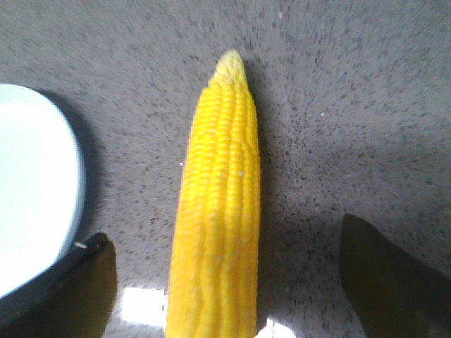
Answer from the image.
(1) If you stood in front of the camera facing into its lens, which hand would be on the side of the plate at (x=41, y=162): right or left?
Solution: right
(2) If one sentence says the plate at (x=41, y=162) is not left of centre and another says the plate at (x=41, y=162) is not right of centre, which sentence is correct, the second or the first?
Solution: the second
